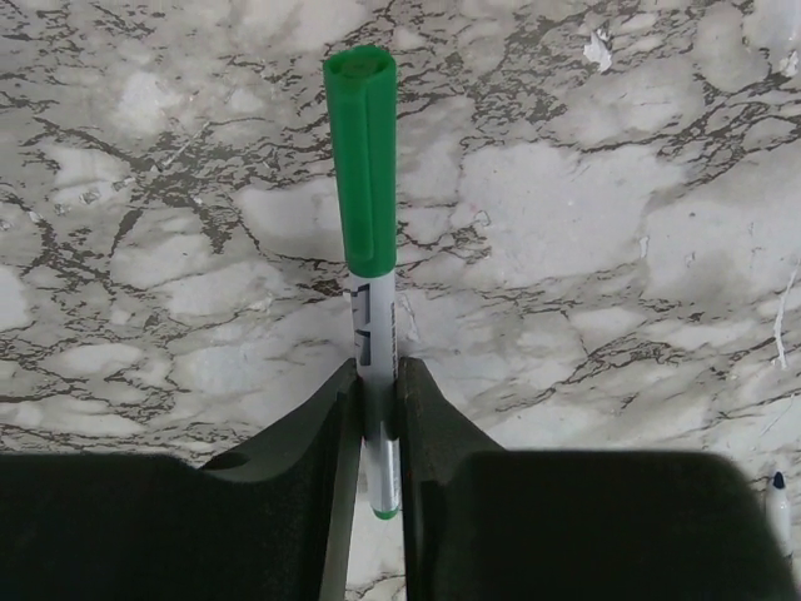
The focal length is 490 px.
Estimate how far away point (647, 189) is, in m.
0.140
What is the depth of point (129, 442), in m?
0.151
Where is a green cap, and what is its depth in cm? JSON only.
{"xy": [359, 75], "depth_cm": 7.5}
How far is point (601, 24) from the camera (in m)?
0.121
